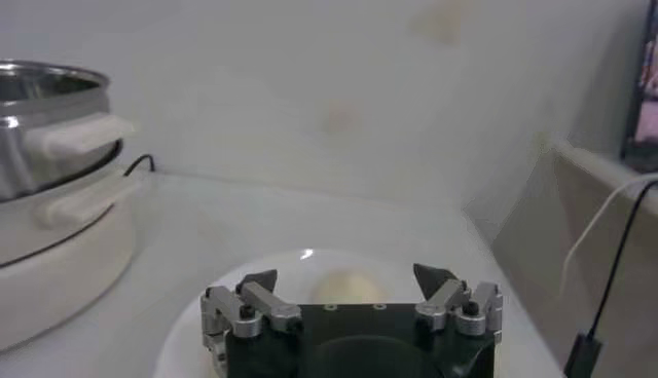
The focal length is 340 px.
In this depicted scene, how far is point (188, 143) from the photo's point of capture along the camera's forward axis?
62.8 cm

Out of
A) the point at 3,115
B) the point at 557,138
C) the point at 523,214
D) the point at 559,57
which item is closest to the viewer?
the point at 3,115

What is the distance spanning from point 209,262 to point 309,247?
15.3 cm

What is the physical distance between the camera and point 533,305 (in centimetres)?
74.4

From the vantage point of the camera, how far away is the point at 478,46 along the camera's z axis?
21.28 inches

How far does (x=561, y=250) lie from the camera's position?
0.685 meters

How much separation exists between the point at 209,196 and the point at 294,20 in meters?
0.354

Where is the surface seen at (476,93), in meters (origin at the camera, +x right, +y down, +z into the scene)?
(0.245, -0.171, 0.570)

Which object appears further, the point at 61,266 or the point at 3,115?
the point at 61,266

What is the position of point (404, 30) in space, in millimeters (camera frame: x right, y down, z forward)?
(116, -263, 536)

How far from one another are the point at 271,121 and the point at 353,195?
20.5 cm

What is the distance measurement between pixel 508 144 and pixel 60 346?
27.21 inches

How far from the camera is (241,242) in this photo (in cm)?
53.5

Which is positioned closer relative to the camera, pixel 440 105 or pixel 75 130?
pixel 75 130

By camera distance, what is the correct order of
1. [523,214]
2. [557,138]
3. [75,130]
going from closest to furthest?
[75,130] → [557,138] → [523,214]

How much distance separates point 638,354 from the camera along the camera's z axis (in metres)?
0.694

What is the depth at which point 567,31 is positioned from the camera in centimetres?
52.5

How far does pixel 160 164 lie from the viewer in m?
0.648

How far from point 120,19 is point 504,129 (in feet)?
2.206

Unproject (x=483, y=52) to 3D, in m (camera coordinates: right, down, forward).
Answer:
(0.246, -0.230, 0.544)

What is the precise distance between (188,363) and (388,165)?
0.446 meters

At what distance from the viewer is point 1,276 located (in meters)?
0.283

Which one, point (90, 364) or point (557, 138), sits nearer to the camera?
point (90, 364)
